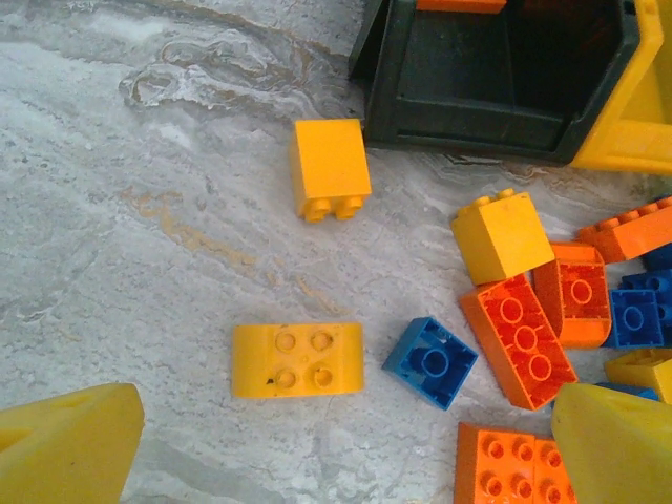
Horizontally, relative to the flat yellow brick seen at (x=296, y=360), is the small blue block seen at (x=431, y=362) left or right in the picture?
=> Right
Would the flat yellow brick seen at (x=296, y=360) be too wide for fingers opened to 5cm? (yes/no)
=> No
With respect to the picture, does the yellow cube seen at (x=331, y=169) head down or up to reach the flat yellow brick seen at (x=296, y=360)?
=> Down
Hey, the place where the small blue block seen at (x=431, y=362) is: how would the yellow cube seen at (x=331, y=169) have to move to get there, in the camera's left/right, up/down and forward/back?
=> 4.8cm right, 9.2cm down and 1.1cm forward
